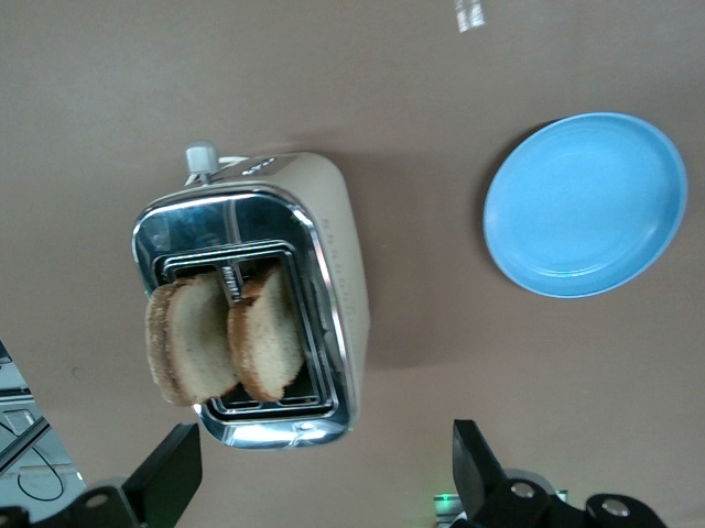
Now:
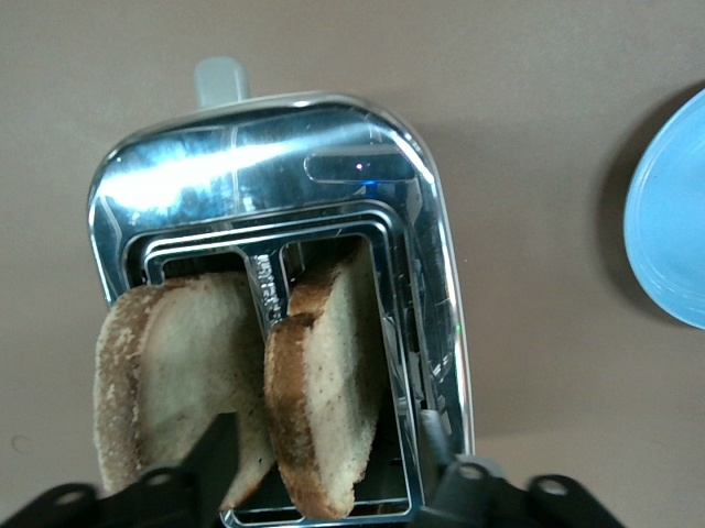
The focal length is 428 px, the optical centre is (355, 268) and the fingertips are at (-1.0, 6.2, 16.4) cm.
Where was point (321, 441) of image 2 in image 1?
[259, 361]
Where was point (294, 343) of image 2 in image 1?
[241, 314]
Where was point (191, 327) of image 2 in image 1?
[191, 304]
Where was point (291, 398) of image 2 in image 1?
[240, 340]
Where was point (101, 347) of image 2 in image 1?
[148, 317]
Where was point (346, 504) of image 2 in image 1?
[277, 394]
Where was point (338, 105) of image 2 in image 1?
[260, 192]
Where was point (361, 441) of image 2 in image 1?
[292, 364]
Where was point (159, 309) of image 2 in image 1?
[174, 298]
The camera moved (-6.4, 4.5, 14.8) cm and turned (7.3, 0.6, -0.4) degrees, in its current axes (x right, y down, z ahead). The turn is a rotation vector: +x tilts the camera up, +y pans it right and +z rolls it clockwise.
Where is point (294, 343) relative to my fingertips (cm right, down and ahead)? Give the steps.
Match in image 1: (241, 314)
Lens distortion: small
Corrected for the turn = (241, 314) rotated by (-7.3, -0.6, 0.4) degrees = (233, 370)
Parallax in x = 233 - 294 = -61 px
Pixels from centre = 233 - 355 = -122 px
Depth = (focal length × move right - pixels from centre × move ahead) / parallax = (428 × (-6.4) - (-122) × 14.8) / (-61) = (-2739.2 - (-1805.6)) / (-61) = -933.6 / (-61) = 15.3 cm
Right of the camera = (x - centre x) × depth / focal length = (294 - 355) × 15.3 / 428 = -2.2 cm
Down from the camera = (y - centre y) × depth / focal length = (343 - 268) × 15.3 / 428 = 2.7 cm
From the fingertips = (right, down, depth) - fingertips = (-2.2, 2.7, 15.3) - (-1.0, 6.2, 16.4) = (-1.2, -3.5, -1.1) cm
Would the fingertips close on that exact spot? no
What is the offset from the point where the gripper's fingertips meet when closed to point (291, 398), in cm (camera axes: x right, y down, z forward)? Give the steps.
Match in image 1: (240, 340)
Lens distortion: small
Corrected for the turn = (240, 340) rotated by (-7.3, -0.6, 0.4) degrees = (231, 397)
Parallax in x = 231 - 291 = -60 px
Pixels from centre = 231 - 355 = -124 px
Depth = (focal length × move right - pixels from centre × move ahead) / parallax = (428 × (-6.4) - (-124) × 14.8) / (-60) = (-2739.2 - (-1835.2)) / (-60) = -904 / (-60) = 15.1 cm
Right of the camera = (x - centre x) × depth / focal length = (291 - 355) × 15.1 / 428 = -2.3 cm
Down from the camera = (y - centre y) × depth / focal length = (398 - 268) × 15.1 / 428 = 4.6 cm
From the fingertips = (right, down, depth) - fingertips = (-2.3, 4.6, 15.1) - (-1.0, 6.2, 16.4) = (-1.3, -1.6, -1.3) cm
Would the fingertips close on that exact spot? maybe
